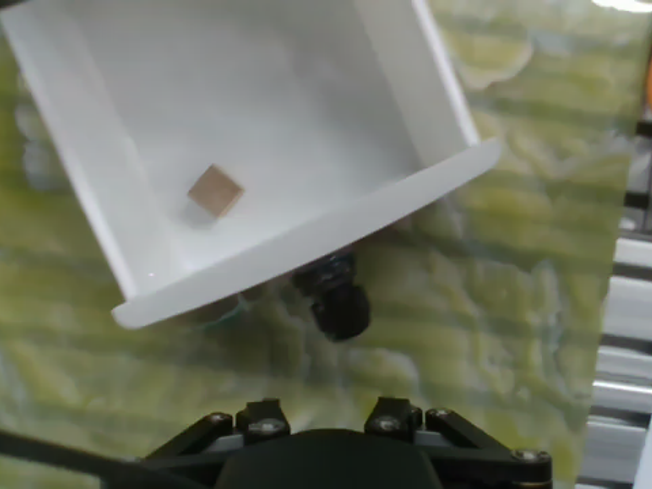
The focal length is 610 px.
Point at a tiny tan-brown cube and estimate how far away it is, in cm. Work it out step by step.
Position in the image: (216, 192)
Edge pixels: (200, 179), (231, 205)
Apparent size = sqrt((231 - 200)^2 + (205 - 179)^2) = 40 px
Physical size: about 2.1 cm
Depth = focal length * physical size / apparent size = 610 * 2.1 / 40 = 32.0 cm
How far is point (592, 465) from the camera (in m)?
0.34
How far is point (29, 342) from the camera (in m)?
0.32
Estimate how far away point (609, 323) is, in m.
0.34
